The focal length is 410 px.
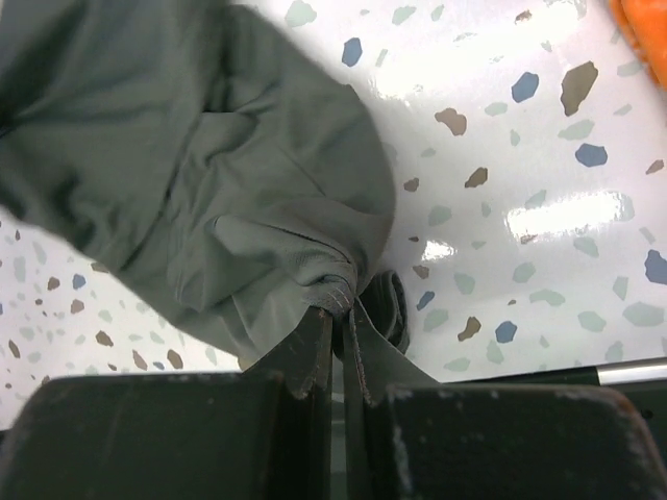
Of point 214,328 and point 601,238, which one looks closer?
point 601,238

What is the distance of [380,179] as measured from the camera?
248 mm

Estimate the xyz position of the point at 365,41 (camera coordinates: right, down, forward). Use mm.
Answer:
(14, -125, 236)

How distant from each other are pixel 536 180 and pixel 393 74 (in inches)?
4.00

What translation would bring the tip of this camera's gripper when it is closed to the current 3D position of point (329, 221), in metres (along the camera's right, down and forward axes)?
(-0.005, -0.036, 0.060)

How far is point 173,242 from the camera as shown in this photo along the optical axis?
0.30 metres

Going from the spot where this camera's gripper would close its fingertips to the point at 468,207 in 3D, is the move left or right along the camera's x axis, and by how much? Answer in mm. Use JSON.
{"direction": "right", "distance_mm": 77}

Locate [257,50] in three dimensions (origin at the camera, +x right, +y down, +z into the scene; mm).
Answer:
(-52, -129, 255)

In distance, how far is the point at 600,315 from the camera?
23.8cm

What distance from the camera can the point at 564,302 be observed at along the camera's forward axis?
0.24 meters

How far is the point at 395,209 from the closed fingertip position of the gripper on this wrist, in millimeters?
122

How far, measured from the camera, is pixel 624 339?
0.24 meters

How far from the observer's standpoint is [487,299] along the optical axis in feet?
0.84

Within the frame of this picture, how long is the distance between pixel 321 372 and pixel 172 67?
10.29 inches

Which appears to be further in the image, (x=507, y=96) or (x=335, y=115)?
(x=335, y=115)

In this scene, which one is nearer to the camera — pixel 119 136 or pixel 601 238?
pixel 601 238

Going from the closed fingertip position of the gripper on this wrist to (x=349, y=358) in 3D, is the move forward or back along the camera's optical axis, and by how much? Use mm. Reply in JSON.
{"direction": "back", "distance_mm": 57}

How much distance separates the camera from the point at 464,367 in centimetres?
27.3

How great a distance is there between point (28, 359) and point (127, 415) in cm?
49.6

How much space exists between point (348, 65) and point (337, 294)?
16.3 centimetres

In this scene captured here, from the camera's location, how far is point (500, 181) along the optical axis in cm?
23.5

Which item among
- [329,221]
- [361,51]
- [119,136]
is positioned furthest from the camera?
[119,136]

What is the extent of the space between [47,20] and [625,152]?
0.37 metres

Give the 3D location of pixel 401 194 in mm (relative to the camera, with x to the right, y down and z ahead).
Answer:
(37, -38, 254)

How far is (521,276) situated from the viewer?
0.25 metres

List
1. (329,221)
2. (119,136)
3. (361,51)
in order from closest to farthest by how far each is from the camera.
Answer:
(329,221) < (361,51) < (119,136)

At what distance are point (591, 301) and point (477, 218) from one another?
0.08 meters
